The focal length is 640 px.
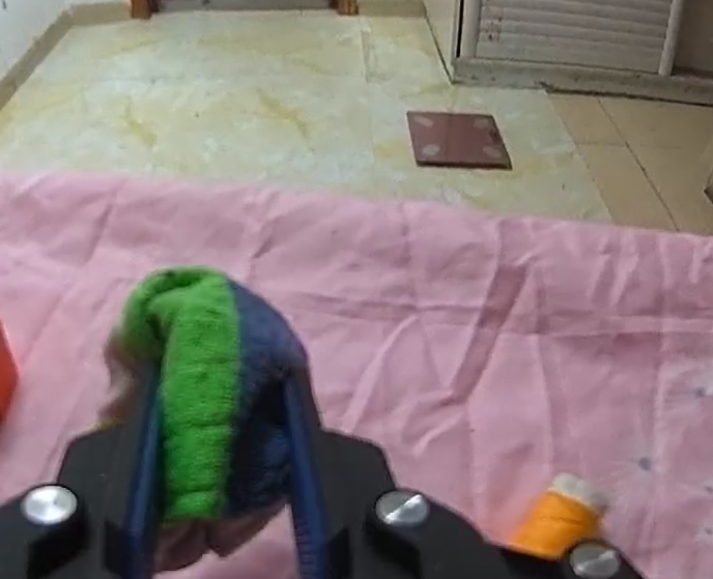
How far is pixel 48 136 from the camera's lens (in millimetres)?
1686

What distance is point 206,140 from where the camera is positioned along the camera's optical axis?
66.43 inches

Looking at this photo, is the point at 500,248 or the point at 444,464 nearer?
the point at 444,464

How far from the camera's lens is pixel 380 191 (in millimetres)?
1546

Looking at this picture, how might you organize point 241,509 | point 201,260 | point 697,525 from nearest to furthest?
point 241,509 < point 697,525 < point 201,260

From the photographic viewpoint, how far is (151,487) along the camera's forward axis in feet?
0.28

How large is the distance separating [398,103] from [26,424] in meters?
1.80

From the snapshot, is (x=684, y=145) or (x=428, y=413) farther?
(x=684, y=145)

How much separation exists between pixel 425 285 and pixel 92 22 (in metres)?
2.59

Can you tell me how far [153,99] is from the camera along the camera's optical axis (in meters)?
1.84

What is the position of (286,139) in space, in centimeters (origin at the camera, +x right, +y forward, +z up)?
(-18.5, 169.6, 40.8)

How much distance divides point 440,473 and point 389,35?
2.26 meters

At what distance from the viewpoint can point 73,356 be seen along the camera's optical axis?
0.20 meters

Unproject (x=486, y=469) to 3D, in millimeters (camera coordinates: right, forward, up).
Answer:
(39, 180, -52)

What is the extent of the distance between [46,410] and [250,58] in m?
2.06

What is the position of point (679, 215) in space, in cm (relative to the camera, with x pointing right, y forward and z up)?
(86.9, 153.6, 17.2)

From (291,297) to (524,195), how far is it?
1.44 metres

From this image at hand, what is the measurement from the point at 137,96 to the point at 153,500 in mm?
1998

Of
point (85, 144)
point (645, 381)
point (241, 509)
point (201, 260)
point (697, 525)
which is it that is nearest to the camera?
point (241, 509)

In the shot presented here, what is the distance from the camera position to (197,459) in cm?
9.6

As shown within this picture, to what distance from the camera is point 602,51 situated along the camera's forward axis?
189.7cm

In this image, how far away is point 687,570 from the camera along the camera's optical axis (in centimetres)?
15.6

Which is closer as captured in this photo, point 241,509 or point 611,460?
point 241,509
